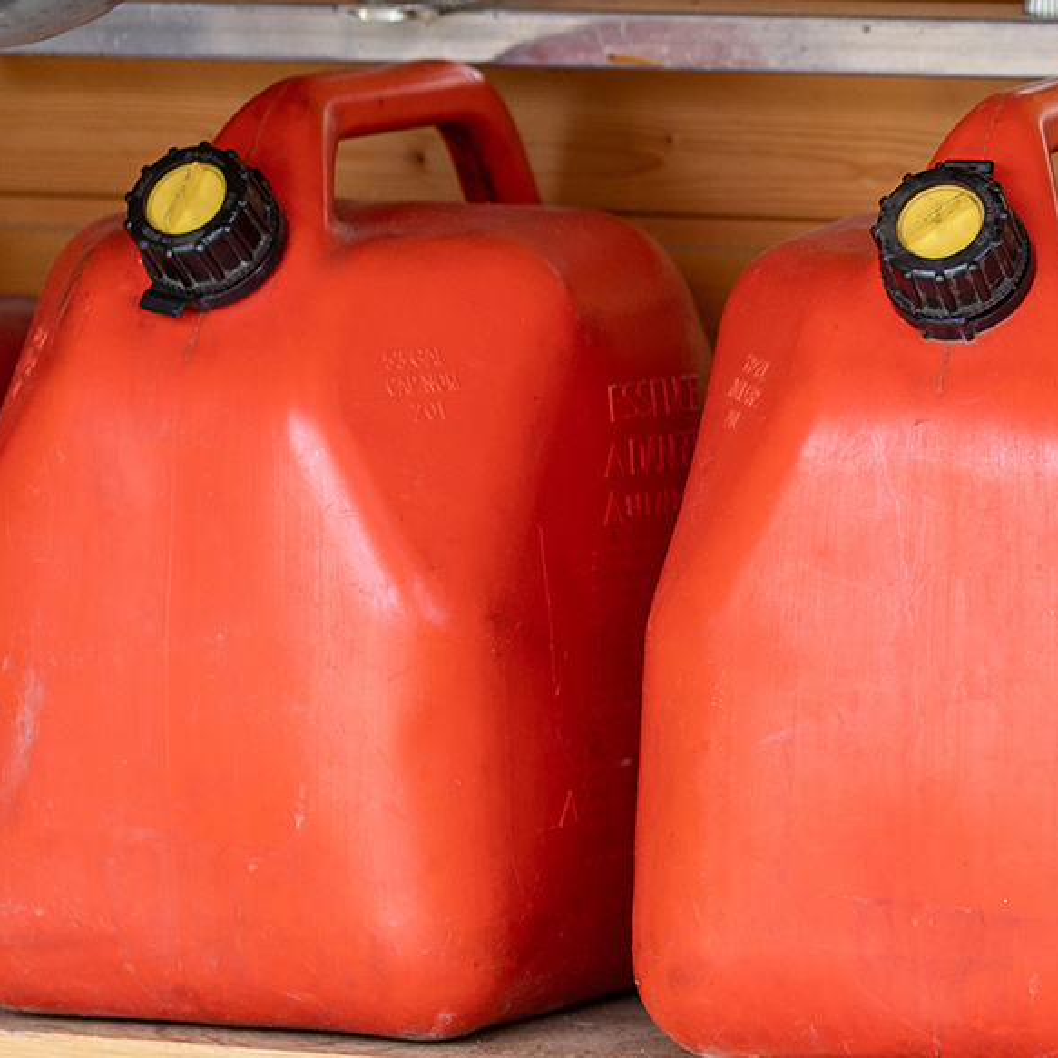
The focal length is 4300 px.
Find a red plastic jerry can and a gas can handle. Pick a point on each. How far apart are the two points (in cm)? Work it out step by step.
Red plastic jerry can: pixel (318, 597), depth ≈ 160.5 cm
Gas can handle: pixel (372, 109), depth ≈ 169.3 cm
Offset in the image plane ≈ 19.0 cm
Depth offset = 169.3 - 160.5 = 8.8 cm
Distance = sqrt(offset in the image plane^2 + depth offset^2) = sqrt(19.0^2 + 8.8^2) = 20.9 cm
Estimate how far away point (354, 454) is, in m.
1.600
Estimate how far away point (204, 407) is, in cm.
161.3
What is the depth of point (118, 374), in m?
1.628
